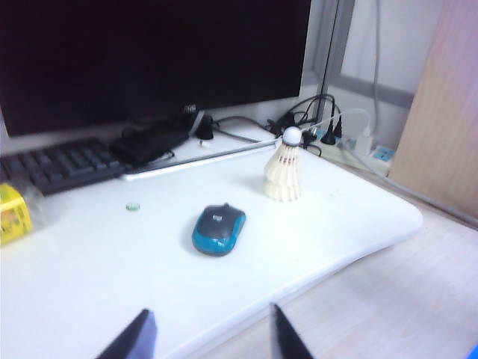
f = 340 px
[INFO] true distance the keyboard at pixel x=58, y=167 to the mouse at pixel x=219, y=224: 27.4 cm
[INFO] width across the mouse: 5.2 cm
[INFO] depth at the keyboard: 50.4 cm
